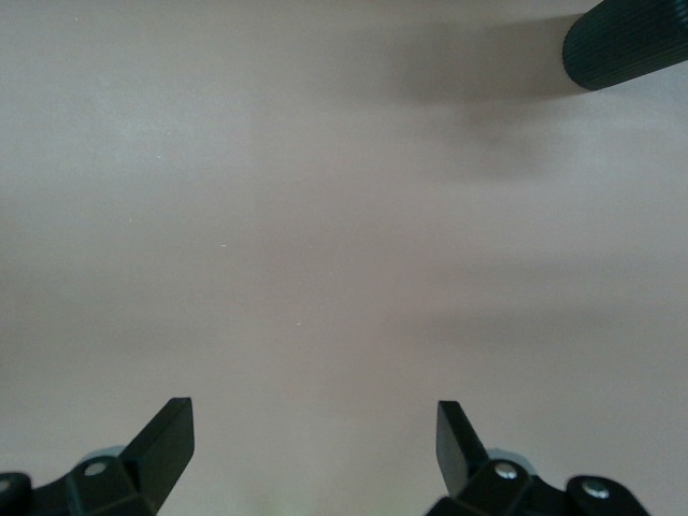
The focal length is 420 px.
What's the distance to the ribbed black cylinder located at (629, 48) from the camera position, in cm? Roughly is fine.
42 centimeters
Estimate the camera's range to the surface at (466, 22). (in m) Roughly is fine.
0.52 meters
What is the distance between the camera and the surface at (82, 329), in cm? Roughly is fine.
60 centimeters
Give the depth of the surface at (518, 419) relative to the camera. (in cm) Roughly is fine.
63 centimeters
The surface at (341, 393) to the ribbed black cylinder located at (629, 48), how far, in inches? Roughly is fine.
22 inches
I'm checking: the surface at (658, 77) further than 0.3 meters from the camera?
yes
